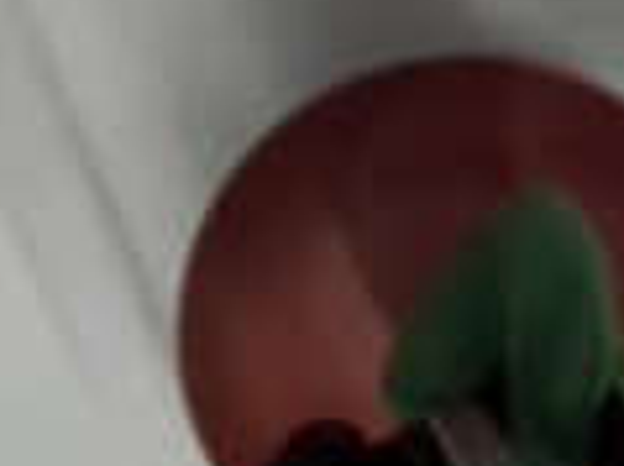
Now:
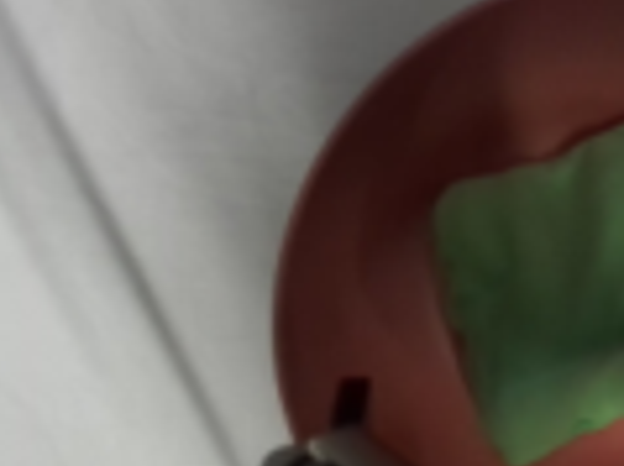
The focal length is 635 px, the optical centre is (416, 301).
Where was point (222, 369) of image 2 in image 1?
[141, 351]
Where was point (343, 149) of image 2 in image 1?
[245, 180]
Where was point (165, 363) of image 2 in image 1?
[88, 344]
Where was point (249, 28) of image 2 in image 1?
[181, 56]
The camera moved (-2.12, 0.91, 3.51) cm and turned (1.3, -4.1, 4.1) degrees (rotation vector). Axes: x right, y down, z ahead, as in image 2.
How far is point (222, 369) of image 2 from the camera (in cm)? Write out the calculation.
In image 1: (141, 351)
Lens distortion: small
With the camera's turn undone = (141, 351) rotated by (-1.3, 4.1, -4.1) degrees = (197, 381)
Parallax in x = 197 - 222 = -25 px
Pixels from centre = 197 - 416 = -219 px
Depth = (focal length · move right - pixels from centre · move ahead) / parallax = (635 · (-2.12) - (-219) · 3.51) / (-25) = (-1346.2 - (-768.69)) / (-25) = -577.51 / (-25) = 23.1 cm
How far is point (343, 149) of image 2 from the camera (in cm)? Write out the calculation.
In image 1: (245, 180)
Lens distortion: small
With the camera's turn undone = (245, 180) rotated by (-1.3, 4.1, -4.1) degrees = (286, 207)
Parallax in y = 207 - 149 = 58 px
Pixels from centre = 207 - 301 = -94 px
Depth = (focal length · move down - pixels from centre · move ahead) / parallax = (635 · 0.91 - (-94) · 3.51) / 58 = (577.85 - (-329.94)) / 58 = 907.79 / 58 = 15.7 cm
